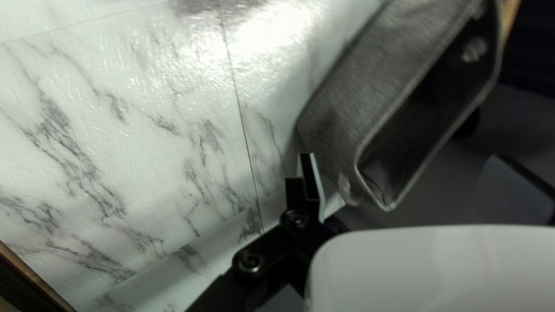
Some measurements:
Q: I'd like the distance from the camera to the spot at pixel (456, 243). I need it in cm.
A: The depth is 7.5 centimetres.
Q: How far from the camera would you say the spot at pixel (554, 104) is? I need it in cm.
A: The spot at pixel (554, 104) sits about 86.7 centimetres away.
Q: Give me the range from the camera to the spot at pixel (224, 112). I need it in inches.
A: It's about 14.7 inches away.
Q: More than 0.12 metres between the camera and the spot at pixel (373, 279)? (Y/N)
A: N
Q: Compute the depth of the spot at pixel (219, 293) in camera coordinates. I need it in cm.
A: It's 8.8 centimetres away.
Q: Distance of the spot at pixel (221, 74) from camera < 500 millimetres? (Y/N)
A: Y
